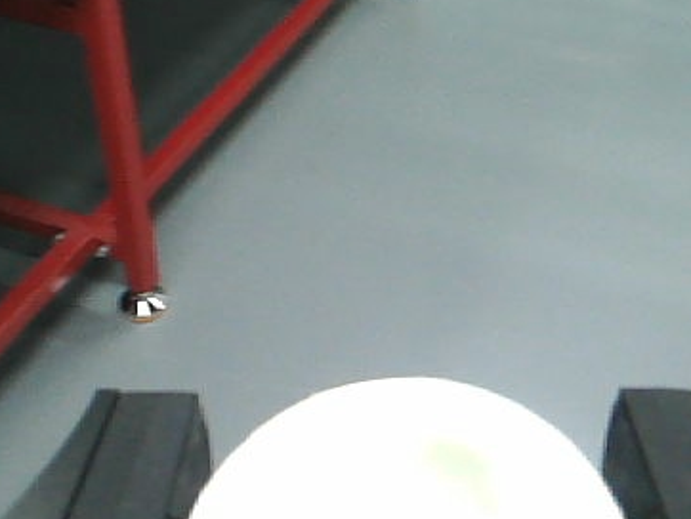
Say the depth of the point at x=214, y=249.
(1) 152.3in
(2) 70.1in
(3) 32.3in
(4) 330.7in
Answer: 2
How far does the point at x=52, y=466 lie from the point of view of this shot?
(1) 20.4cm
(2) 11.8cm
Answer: 2
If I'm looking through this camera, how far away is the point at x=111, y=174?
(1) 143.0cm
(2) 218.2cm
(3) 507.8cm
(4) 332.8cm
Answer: 1
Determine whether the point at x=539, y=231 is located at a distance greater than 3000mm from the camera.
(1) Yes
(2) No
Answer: 2
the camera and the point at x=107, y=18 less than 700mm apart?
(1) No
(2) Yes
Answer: 1
